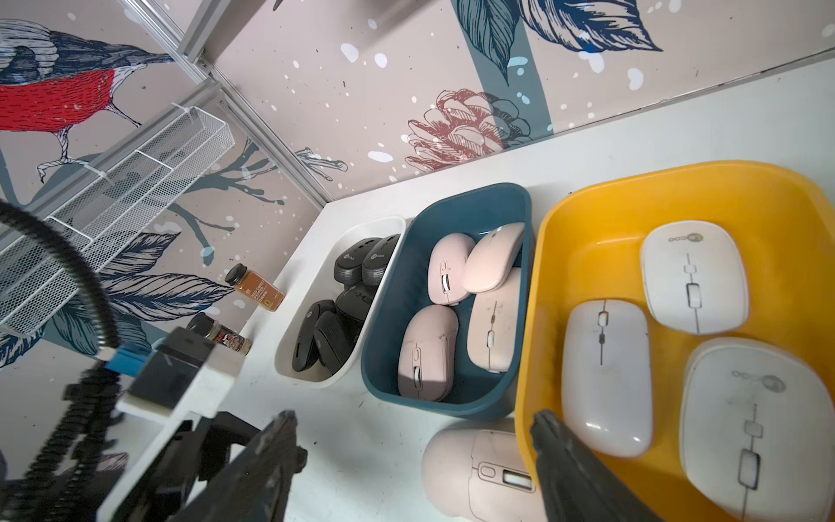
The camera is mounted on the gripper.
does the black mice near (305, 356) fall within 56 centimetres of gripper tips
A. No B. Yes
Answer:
B
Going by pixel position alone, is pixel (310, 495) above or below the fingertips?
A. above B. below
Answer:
B
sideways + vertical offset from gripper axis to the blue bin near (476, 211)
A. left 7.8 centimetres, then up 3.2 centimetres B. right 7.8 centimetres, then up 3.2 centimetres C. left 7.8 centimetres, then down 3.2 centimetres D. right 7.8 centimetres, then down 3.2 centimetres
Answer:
D
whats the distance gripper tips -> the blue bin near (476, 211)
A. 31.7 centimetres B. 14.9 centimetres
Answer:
A
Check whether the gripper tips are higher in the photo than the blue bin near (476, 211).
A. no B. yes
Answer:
A
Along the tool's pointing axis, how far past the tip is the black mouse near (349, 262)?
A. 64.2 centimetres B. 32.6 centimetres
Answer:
B
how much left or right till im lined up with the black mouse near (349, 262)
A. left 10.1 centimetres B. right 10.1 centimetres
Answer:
A
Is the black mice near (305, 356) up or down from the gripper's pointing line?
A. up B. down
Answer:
B
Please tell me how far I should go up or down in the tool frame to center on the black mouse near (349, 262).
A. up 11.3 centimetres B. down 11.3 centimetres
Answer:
B
